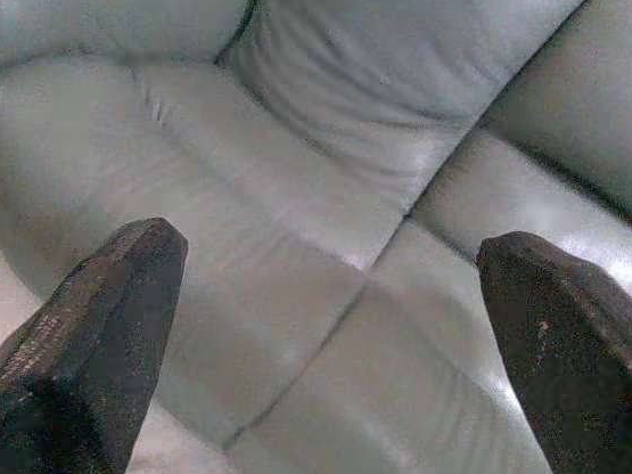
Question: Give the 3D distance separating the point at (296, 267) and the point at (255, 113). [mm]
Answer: Approx. 388 millimeters

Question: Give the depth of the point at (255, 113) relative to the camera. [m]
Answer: Approx. 0.889 meters

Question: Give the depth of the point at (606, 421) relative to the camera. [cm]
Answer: Approx. 6.5 centimeters

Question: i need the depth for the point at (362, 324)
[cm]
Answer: Approx. 62.5 centimeters

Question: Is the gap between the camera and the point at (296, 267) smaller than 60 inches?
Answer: Yep

